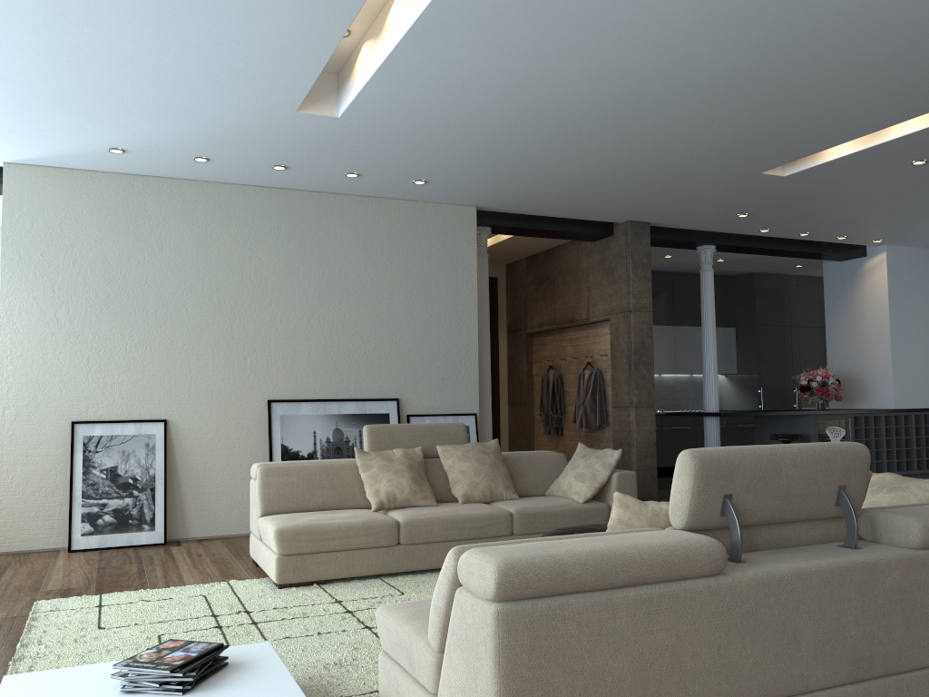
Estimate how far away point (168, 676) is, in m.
2.715
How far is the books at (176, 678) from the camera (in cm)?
271.9
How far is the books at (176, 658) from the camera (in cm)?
272.1
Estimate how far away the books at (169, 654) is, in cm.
272.7
